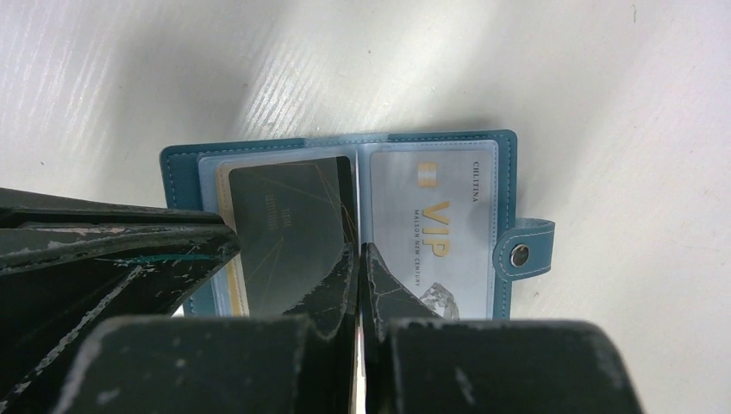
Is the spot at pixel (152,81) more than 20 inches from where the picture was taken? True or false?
false

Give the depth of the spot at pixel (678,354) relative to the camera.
20.9 centimeters

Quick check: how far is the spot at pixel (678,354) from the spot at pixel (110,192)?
31.7 centimeters

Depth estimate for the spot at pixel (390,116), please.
17.7 centimeters

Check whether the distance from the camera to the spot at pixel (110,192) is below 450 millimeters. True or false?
true

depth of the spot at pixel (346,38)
16.9 centimeters

